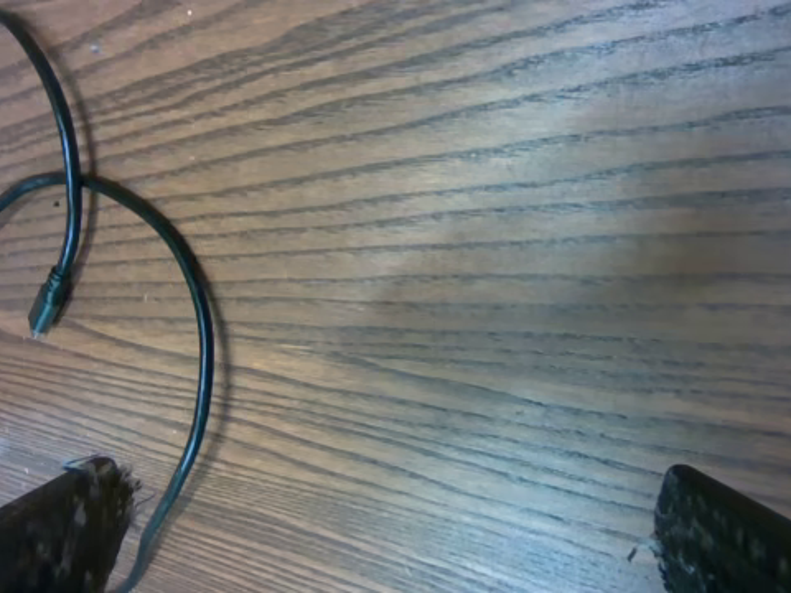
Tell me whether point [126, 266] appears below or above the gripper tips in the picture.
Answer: above
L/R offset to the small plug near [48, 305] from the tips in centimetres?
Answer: 14.6 cm to the left
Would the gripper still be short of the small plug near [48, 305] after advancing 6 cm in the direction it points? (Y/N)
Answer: Y
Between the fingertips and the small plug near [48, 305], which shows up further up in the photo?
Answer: the small plug near [48, 305]
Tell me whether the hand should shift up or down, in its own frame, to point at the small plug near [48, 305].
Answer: down
